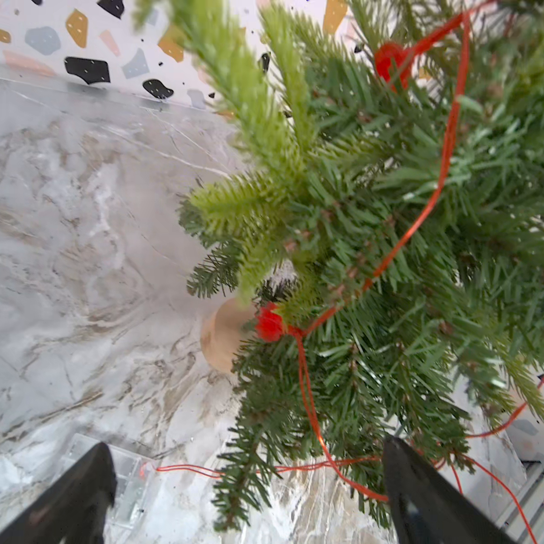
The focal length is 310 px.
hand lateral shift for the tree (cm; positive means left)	-11
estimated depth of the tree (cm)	14
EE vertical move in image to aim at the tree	up
